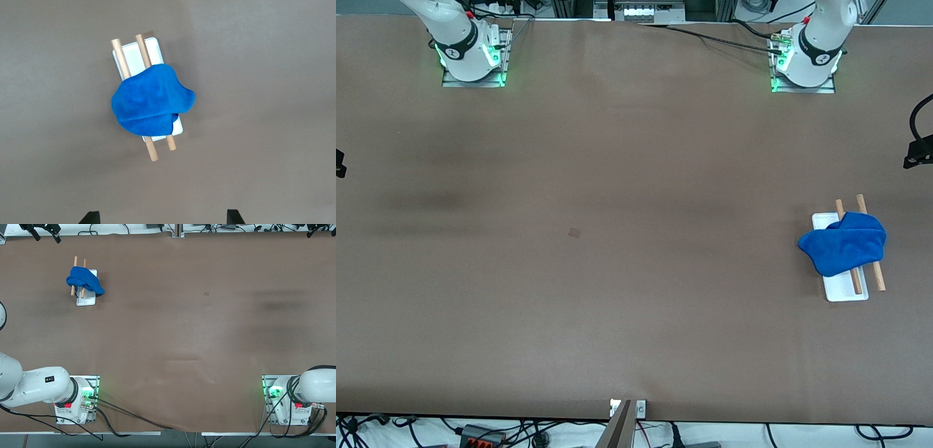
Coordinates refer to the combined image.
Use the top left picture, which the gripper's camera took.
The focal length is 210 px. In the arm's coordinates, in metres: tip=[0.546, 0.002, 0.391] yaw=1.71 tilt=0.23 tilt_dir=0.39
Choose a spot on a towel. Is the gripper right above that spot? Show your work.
Towel: at (150, 106)
Spot straight below the gripper: (164, 124)
Error right in the image ≈ -0.024 m
Error up in the image ≈ 0.036 m
Image right, in the arm's axes = (cos(yaw), sin(yaw)) = (cos(1.71), sin(1.71)) = (-0.139, 0.990)
Image up, in the arm's axes = (-sin(yaw), cos(yaw)) = (-0.990, -0.139)
Move = error right * image right + error up * image up = -0.024 * (-0.139, 0.990) + 0.036 * (-0.990, -0.139) = (-0.032, -0.029) m
Target = tip + move = (0.546, 0.002) + (-0.032, -0.029) = (0.514, -0.027) m
Distance to move = sqrt((-0.032)^2 + (-0.029)^2) = 0.043 m
Lined up (within 0.02 m)? 0.043 >= 0.02, so no
